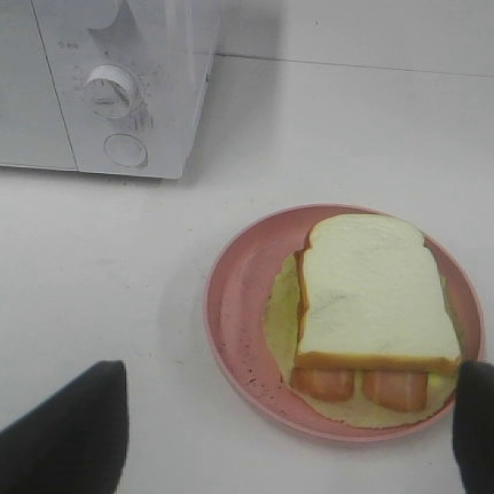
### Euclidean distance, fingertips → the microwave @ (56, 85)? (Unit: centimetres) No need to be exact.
41 centimetres

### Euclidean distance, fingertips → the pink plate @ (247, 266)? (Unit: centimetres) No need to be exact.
35 centimetres

